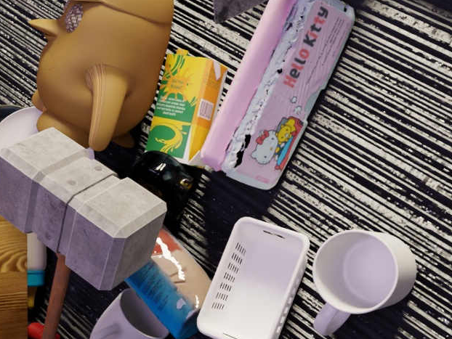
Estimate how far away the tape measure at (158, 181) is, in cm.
74.1
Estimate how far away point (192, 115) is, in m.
0.729
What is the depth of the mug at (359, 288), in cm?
62.4
